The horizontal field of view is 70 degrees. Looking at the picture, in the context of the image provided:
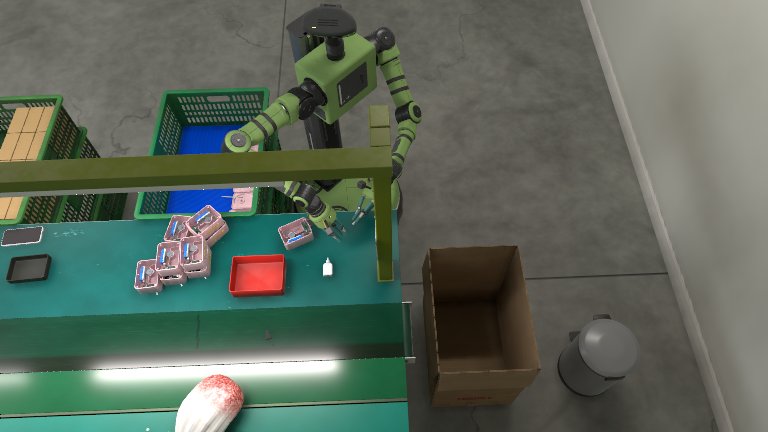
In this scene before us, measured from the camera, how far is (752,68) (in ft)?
7.097

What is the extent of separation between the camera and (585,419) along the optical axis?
98.19 inches

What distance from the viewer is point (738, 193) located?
2279mm

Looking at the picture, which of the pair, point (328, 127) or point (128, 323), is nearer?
point (128, 323)

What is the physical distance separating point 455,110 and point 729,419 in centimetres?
212.3

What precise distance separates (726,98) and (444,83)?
1639mm

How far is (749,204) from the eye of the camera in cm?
221.3

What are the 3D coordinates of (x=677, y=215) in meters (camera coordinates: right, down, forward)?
(1.462, -0.002, 2.758)

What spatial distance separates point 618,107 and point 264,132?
7.793 ft

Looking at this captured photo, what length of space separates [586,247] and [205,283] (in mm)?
1944

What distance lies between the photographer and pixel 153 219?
7.164 feet

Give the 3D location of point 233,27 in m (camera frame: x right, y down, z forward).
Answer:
(-1.043, -1.306, 3.836)

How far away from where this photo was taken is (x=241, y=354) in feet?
6.274

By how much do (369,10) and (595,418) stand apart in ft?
9.647

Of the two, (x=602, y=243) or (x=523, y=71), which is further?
(x=523, y=71)

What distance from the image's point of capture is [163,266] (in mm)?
2022

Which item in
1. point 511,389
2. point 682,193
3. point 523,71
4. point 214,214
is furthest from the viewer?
point 523,71

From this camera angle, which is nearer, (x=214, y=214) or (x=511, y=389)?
(x=214, y=214)

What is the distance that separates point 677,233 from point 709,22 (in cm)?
99.6

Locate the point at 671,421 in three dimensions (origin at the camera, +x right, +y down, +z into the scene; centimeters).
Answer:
(128.9, 92.2, 248.3)

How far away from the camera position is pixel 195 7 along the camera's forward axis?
3948mm

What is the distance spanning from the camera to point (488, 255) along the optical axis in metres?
2.342

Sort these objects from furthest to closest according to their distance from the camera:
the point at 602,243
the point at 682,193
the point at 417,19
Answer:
the point at 417,19, the point at 602,243, the point at 682,193
